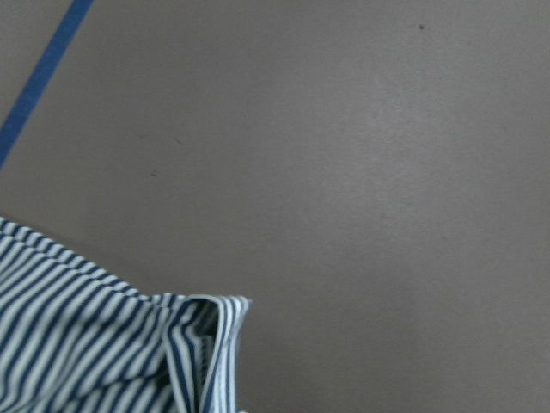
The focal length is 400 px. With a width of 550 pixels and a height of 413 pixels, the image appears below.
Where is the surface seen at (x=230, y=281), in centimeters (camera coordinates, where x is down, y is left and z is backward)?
(3.6, 2.1, -18.8)

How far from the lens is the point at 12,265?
17.2 centimetres

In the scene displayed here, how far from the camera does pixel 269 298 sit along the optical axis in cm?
18.8

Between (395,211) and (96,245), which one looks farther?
(395,211)

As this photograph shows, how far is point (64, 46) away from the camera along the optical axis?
0.211 m

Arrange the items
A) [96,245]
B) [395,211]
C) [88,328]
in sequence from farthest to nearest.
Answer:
[395,211]
[96,245]
[88,328]

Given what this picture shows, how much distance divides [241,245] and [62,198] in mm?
88

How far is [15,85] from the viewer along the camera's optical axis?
20.3 cm

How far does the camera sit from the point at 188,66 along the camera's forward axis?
0.216 metres

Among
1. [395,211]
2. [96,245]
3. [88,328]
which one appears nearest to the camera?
[88,328]

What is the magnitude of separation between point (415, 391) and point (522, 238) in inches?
3.87

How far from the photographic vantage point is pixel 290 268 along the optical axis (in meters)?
0.193

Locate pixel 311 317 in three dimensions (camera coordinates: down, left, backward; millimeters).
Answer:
(53, -17, -188)

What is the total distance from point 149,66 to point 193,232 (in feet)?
0.310

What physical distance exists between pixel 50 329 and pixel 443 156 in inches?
8.14

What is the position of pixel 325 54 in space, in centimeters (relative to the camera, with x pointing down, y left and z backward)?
(-8.6, -2.8, -22.7)

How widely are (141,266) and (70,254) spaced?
3.1cm

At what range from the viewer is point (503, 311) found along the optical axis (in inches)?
7.80

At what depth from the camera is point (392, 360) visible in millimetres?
186

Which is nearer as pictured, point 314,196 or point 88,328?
point 88,328

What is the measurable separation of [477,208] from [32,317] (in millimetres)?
216

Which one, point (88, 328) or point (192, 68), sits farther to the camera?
point (192, 68)

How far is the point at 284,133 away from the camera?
21.1 cm
